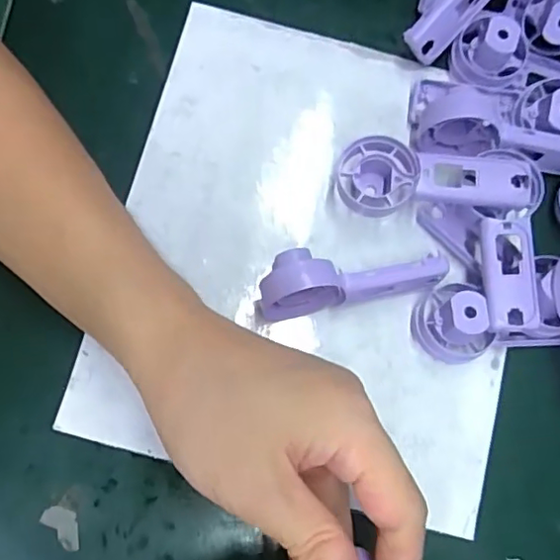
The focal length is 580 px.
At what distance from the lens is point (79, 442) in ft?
0.90

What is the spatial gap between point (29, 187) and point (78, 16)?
0.494ft

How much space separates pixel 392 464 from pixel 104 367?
0.511 ft

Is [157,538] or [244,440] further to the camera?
[157,538]

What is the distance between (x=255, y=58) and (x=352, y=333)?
16.4 centimetres

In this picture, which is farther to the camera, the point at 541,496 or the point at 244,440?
the point at 541,496

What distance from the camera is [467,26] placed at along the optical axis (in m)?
0.34

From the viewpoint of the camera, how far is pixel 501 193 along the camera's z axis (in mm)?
294

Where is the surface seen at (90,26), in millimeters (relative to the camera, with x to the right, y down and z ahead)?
(-105, -140, 330)

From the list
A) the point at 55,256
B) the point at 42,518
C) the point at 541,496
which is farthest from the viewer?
the point at 541,496

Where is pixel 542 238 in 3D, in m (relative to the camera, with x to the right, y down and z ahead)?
(0.146, -0.022, 0.331)

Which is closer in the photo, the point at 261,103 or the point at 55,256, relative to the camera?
the point at 55,256

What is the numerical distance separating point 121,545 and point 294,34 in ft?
0.94

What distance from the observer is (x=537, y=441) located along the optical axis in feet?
1.00

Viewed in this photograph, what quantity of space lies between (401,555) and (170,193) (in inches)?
8.07

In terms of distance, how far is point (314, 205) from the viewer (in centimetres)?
32.1

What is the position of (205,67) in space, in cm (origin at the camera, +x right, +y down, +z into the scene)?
(-4.2, -11.8, 33.3)

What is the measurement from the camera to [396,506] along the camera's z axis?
20.1cm

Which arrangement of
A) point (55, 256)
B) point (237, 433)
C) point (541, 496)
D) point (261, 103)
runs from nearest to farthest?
1. point (237, 433)
2. point (55, 256)
3. point (541, 496)
4. point (261, 103)

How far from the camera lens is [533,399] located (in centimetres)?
30.9

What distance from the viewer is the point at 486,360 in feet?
0.99

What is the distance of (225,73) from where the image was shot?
0.33m

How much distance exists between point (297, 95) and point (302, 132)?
0.073 ft
